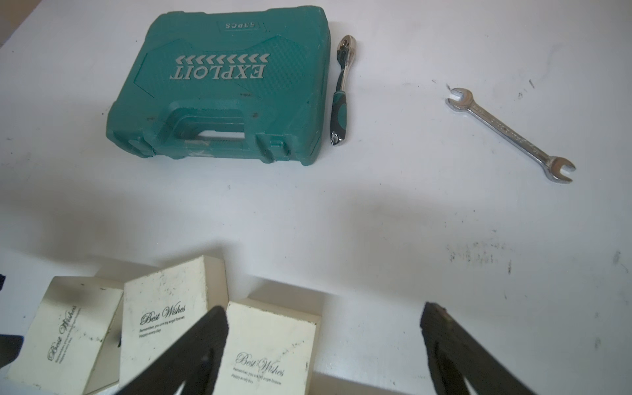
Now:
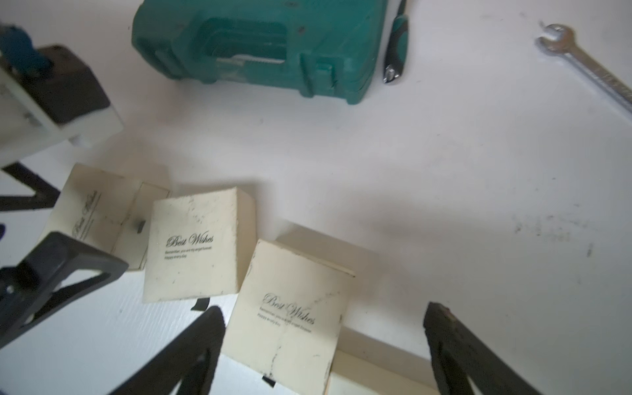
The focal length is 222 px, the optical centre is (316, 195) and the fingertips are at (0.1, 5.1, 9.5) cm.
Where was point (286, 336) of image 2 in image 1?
[259, 391]
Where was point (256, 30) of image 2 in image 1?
[218, 115]
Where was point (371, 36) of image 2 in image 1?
[312, 116]
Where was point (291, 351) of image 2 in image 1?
out of view
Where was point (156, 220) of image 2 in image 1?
[129, 300]
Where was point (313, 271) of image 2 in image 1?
[279, 324]
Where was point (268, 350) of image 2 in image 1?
out of view
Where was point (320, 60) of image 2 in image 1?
[273, 138]
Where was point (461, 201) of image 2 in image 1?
[404, 239]
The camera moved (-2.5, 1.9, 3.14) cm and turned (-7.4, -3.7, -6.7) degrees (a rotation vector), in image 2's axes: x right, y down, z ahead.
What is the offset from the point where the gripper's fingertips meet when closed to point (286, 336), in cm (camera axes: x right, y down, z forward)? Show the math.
Same point in image 1: (259, 391)
Lens distortion: small
Without the rotation = (259, 391) rotated by (7.4, 3.7, 6.7) degrees = (260, 336)
Disparity in x = 260 - 286 = -26 px
Pixels from centre = 260 - 316 = -56 px
Depth = (focal length · move right - pixels from centre · move ahead) / disparity = (222 · (-2.5) - (-56) · 3.14) / (-26) = (-555 - (-175.84)) / (-26) = -379.16 / (-26) = 14.6 cm
Right of the camera ≈ -2.0 cm
Down from the camera ≈ 8.7 cm
From the fingertips = (right, down, depth) - fingertips = (-2.0, 8.7, 14.6) - (0.1, 5.1, 9.5) = (-2.1, 3.6, 5.1) cm
Between the fingers? no
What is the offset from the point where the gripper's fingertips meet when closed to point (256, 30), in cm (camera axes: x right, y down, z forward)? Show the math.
Same point in image 1: (218, 115)
Lens distortion: small, but non-square pixels can throw off triangulation
Estimated depth ≈ 21.1 cm
Right of the camera ≈ -5.8 cm
Down from the camera ≈ -14.7 cm
From the fingertips = (right, down, depth) - fingertips = (-5.8, -14.7, 21.1) - (0.1, 5.1, 9.5) = (-5.9, -19.8, 11.6) cm
Between the fingers? no
